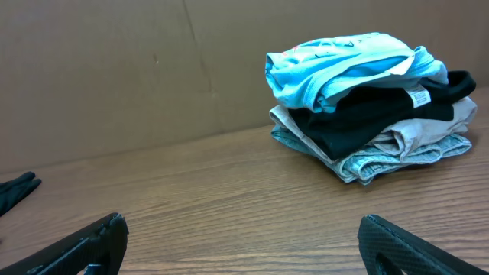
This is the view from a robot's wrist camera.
> Tell the distance of the fingers tips to the black garment at pixel (372, 108). Reply in plain English.
Around 29.7 centimetres to the black garment at pixel (372, 108).
